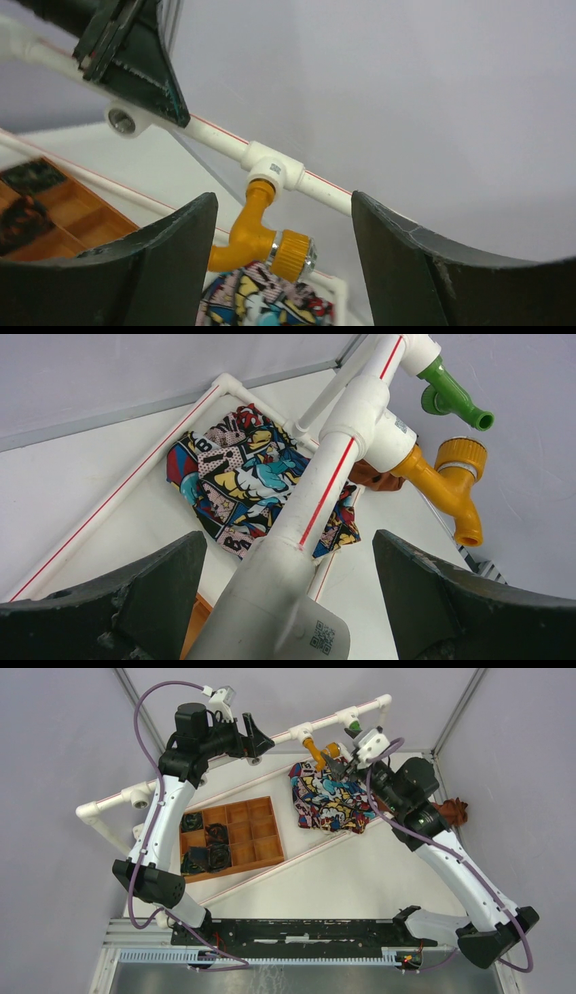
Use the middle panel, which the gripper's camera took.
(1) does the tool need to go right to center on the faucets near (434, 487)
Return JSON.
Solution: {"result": true}
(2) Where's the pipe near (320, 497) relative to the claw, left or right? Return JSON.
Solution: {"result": "right"}
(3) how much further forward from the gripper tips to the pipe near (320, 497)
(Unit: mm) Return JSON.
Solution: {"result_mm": 21}
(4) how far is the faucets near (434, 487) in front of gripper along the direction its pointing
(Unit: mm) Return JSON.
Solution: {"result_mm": 66}
